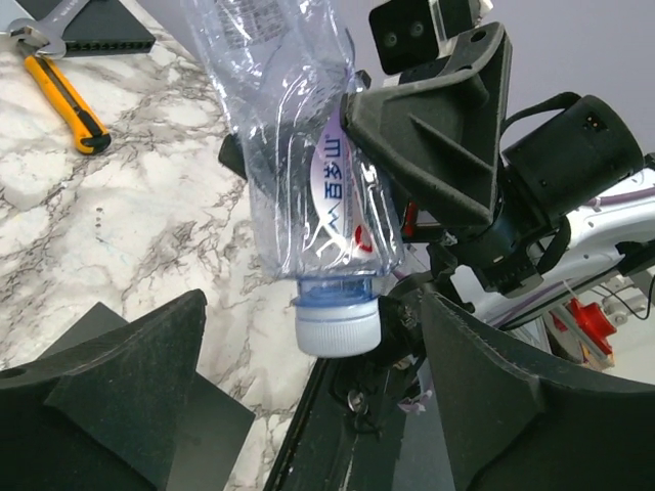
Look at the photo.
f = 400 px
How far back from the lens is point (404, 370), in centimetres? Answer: approx. 54.7 cm
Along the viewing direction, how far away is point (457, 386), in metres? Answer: approx. 0.108 m
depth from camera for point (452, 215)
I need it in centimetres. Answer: approx. 15.4 cm
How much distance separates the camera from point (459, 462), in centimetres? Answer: approx. 10.7 cm
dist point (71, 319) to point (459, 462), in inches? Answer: approx. 12.3 in
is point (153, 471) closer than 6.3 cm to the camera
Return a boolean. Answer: false
